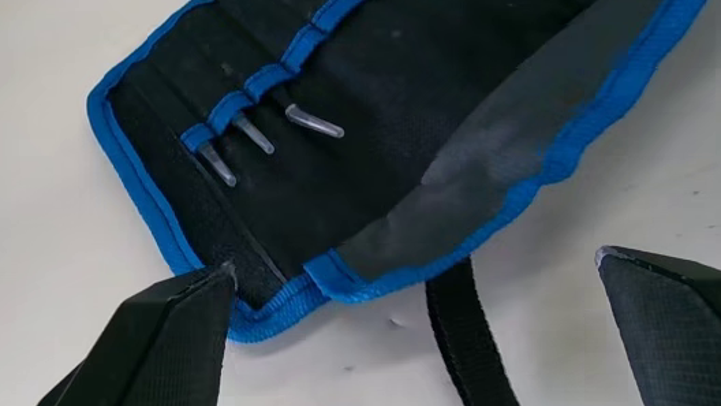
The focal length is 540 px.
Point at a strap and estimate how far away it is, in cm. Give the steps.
Position in the image: (474, 349)
Edge pixels: (442, 355), (494, 338)
Span in the image = √((494 − 442)² + (355 − 338)²) = 55 px
Physical span ≈ 1.3 cm
Depth = focal length × physical span / span in the image = 540 × 1.3 / 55 = 12.8 cm
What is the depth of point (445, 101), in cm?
16.0
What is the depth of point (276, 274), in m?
0.149
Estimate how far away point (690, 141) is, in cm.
13.3
